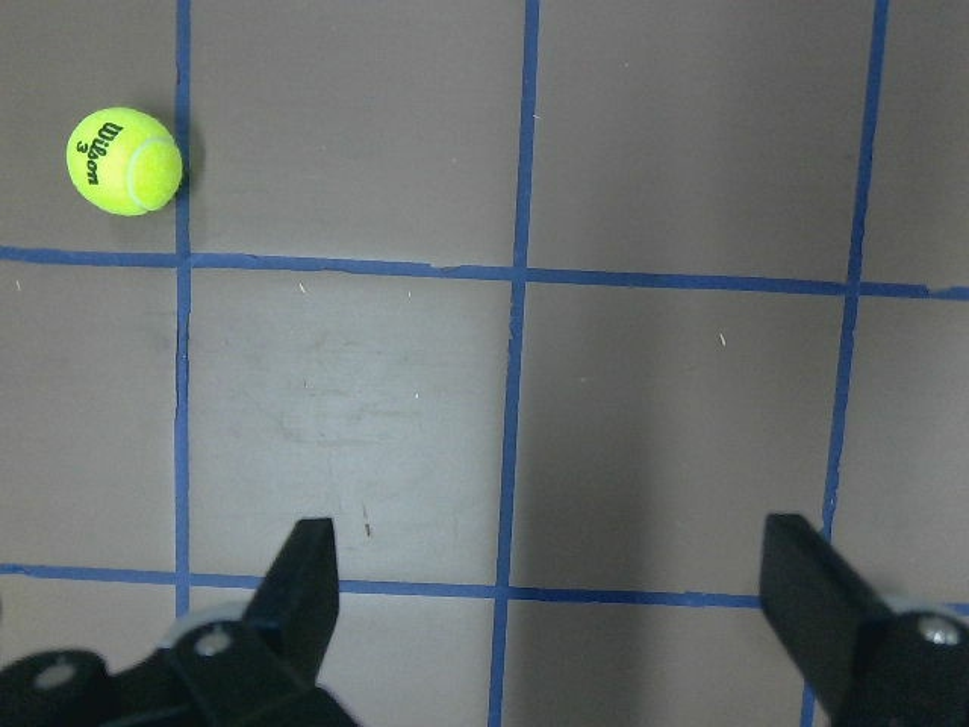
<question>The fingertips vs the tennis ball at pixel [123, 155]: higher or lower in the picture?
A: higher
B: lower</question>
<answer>B</answer>
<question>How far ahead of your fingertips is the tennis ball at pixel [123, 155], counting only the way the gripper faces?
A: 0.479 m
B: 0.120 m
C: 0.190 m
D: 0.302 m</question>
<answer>D</answer>
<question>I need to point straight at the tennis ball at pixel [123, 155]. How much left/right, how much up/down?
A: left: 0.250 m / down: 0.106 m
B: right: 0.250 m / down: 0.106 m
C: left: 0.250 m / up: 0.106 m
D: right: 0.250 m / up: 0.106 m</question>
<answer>C</answer>
